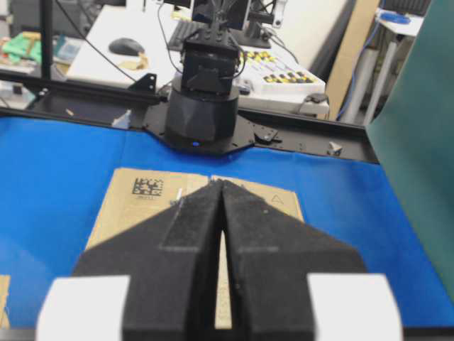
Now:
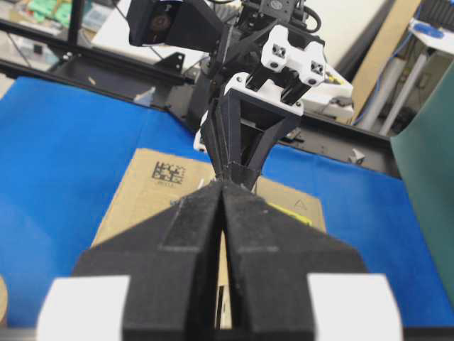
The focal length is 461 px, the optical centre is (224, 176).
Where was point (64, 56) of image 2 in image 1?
[41, 92]
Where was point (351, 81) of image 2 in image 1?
[327, 78]
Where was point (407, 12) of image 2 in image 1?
[371, 3]
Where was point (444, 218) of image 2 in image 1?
[422, 195]
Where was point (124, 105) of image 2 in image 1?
[102, 131]
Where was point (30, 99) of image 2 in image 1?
[11, 137]
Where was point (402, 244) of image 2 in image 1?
[386, 225]
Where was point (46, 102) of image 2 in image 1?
[27, 138]
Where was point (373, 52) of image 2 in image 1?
[345, 46]
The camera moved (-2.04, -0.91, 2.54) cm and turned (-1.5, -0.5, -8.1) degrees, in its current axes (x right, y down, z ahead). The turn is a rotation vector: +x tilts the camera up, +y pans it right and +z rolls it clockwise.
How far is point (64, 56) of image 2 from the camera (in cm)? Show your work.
Same point in image 1: (41, 92)
Lens distortion: small
With the camera's turn undone = (41, 92) rotated by (1.5, 0.5, 8.1) degrees = (59, 55)
Shift in x = 59 - 64 = -5 px, too small to triangulate
Depth ~ 87.9 cm
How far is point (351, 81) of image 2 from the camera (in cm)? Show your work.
Same point in image 1: (327, 78)
Lens distortion: small
With the camera's turn undone = (327, 78) rotated by (1.5, 0.5, 8.1) degrees = (346, 81)
Shift in x = 346 - 351 = -5 px, too small to triangulate
Depth ~ 291.4 cm
